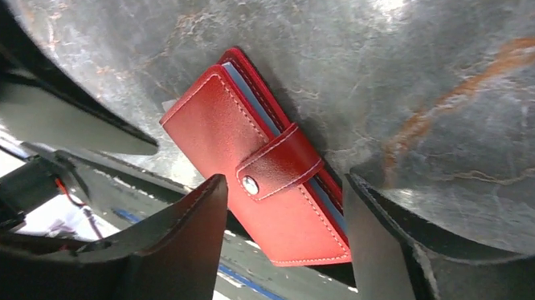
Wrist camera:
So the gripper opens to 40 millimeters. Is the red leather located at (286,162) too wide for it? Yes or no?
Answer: no
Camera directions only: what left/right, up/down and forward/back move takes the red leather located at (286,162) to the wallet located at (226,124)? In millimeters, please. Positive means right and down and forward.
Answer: -27, -16, +10
